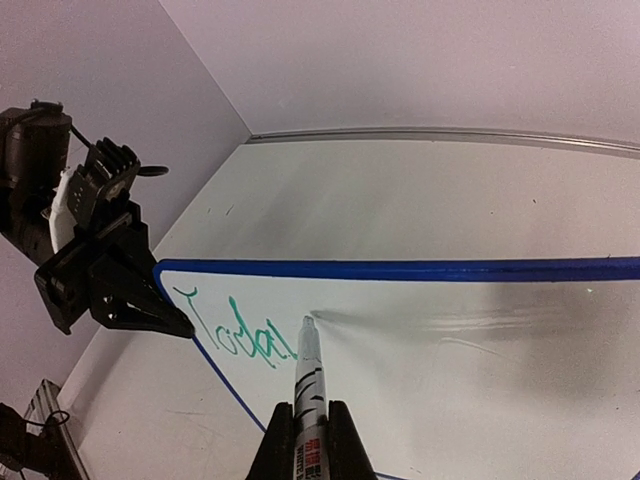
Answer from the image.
In this image, the depth of the marker at (x=306, y=385) is roughly 10.0 centimetres.
In this image, the depth of the surface at (x=432, y=206) is roughly 40.8 centimetres.
In this image, the depth of the writing at (x=236, y=339) is roughly 19.5 centimetres.
In this image, the depth of the surface at (x=76, y=328) is roughly 57.1 centimetres.
In this image, the depth of the surface at (x=398, y=347) is roughly 13.1 centimetres.
In this image, the depth of the surface at (x=264, y=87) is roughly 65.7 centimetres.
The direct distance between the marker at (x=306, y=385) and the surface at (x=264, y=87) works out to 67.1 centimetres.
The distance from the surface at (x=122, y=301) to the writing at (x=236, y=339) is 9.7 centimetres.
